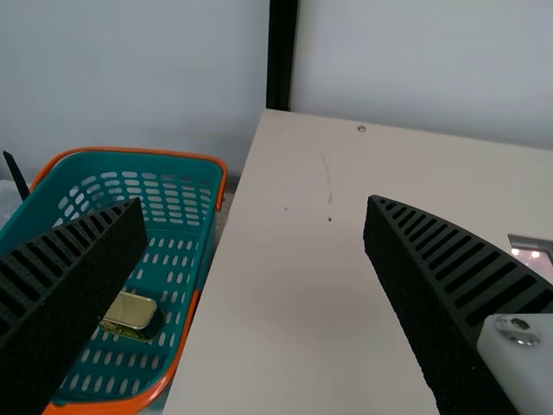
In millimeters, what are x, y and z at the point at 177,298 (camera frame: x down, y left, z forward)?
(169, 173, 588)

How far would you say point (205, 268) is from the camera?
1.400 feet

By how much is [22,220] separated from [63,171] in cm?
10.4

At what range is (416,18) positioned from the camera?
1.594ft

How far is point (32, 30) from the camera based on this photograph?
0.594m

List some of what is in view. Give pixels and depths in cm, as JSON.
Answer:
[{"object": "can", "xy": [132, 309], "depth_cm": 51.6}]

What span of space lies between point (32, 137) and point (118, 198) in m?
0.363

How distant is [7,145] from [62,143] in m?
0.165

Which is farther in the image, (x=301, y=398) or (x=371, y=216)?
(x=301, y=398)

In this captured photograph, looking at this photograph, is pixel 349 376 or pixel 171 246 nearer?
pixel 349 376

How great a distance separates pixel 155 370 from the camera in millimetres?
509

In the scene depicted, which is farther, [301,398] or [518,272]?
[301,398]

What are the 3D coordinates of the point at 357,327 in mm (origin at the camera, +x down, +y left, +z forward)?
(128, -83, 344)

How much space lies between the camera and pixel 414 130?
0.571 m

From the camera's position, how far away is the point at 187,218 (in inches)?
25.97

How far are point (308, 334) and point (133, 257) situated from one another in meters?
0.256

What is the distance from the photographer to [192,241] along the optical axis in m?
0.669

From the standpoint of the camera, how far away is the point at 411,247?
0.095 m
